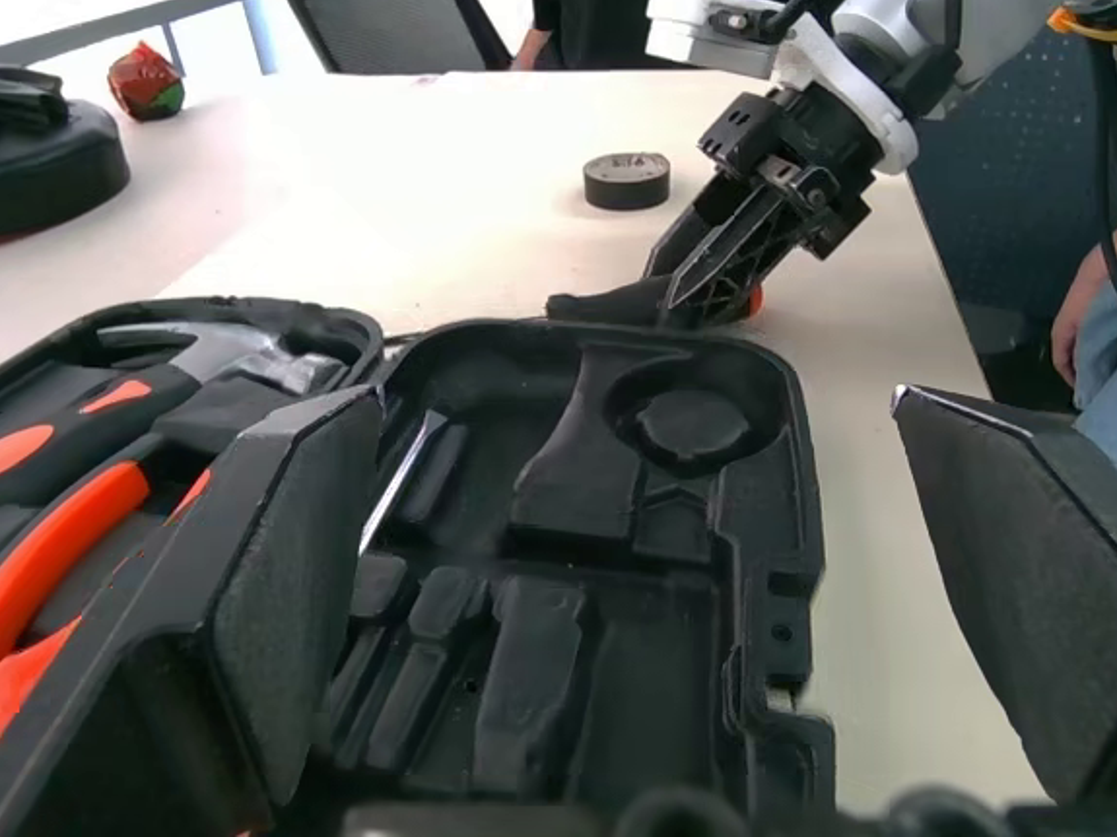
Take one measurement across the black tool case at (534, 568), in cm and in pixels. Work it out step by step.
True size ~ 20.0 cm
Edge pixels: (80, 568), (820, 568)
Size in the image = 820 - 80 = 740 px
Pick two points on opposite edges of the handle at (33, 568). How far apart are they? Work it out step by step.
True size ~ 1.5 cm
Edge pixels: (14, 551), (54, 587)
Size in the image = sqrt((54 - 14)**2 + (587 - 551)**2) = 54 px
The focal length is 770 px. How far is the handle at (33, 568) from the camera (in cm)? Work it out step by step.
Distance from the camera = focal length * true size / size in the image = 770 * 1.5 / 54 = 21.4 cm
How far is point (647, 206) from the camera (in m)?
0.451
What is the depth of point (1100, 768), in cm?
6.4
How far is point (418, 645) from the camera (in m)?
0.183
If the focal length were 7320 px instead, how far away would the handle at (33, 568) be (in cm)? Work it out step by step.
Distance from the camera = focal length * true size / size in the image = 7320 * 1.5 / 54 = 203.3 cm
